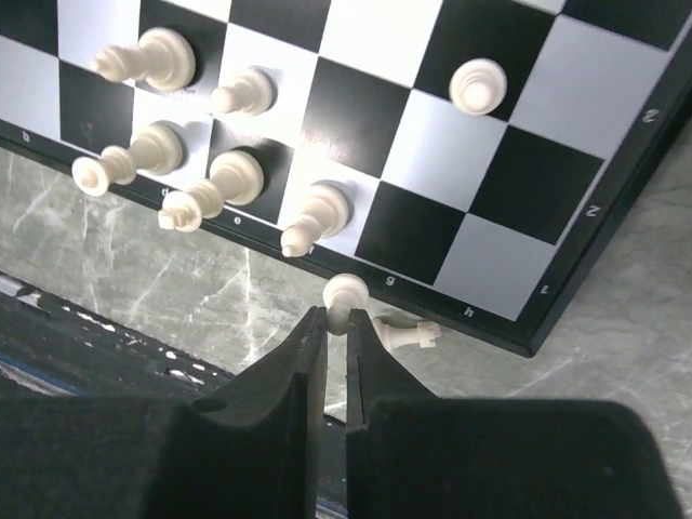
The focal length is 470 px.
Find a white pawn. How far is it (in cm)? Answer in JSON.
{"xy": [157, 62], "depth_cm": 14.7}
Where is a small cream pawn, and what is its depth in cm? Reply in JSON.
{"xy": [322, 216], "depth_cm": 15.9}
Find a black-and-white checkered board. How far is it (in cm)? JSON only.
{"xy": [489, 194], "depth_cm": 15.5}
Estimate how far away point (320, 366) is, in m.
0.11
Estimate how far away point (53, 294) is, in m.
0.25
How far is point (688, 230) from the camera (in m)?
0.16
